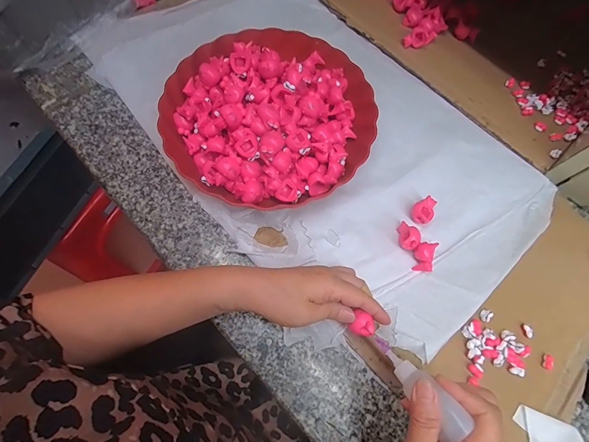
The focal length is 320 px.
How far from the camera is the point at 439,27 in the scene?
0.460 meters

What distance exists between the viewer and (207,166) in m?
0.350

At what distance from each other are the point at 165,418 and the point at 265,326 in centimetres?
14.3

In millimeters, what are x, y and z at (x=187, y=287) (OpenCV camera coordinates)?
(-95, 59, 287)

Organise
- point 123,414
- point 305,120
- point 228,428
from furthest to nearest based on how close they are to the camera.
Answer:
1. point 305,120
2. point 228,428
3. point 123,414

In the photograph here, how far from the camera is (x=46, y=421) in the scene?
18.2cm

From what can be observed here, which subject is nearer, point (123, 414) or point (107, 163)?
point (123, 414)

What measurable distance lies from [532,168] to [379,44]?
26.6cm

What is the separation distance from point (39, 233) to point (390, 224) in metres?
0.586

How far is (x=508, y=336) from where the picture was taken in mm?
338

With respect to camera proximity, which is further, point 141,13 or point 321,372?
point 141,13

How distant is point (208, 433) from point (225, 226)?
0.202 metres

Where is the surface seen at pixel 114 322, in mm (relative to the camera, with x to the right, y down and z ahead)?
(-158, 89, 283)

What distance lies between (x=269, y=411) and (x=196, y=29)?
0.513m

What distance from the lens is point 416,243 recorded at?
0.348 metres

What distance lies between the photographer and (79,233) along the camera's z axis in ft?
2.103

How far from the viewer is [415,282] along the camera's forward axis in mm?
352

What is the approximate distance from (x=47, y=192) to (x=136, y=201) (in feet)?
0.886

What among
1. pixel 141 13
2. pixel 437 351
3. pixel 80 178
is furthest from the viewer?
pixel 80 178

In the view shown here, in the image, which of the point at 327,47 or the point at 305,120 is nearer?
the point at 305,120

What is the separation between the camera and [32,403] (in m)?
0.183

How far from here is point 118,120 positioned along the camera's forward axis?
0.410 meters

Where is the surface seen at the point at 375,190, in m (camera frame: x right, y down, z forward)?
(0.097, -0.036, 0.384)
